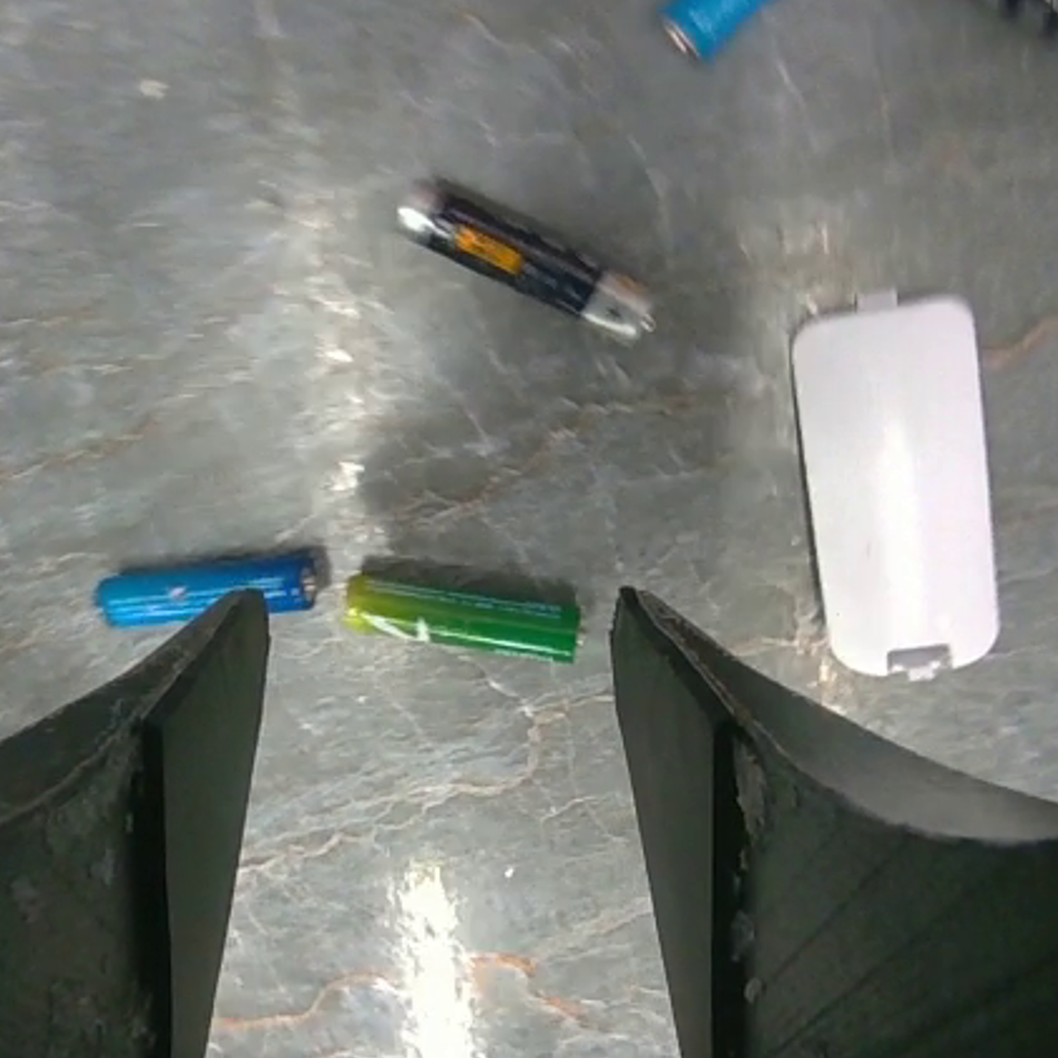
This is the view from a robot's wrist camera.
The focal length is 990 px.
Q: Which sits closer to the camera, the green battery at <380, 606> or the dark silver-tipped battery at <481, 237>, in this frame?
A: the dark silver-tipped battery
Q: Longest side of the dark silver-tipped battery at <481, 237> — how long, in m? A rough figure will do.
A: 0.04m
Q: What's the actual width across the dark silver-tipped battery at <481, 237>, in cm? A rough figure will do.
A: 1cm
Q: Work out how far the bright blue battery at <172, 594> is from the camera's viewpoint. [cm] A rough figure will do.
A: 18cm
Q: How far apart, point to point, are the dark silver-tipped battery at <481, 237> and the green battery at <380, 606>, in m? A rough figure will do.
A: 0.07m
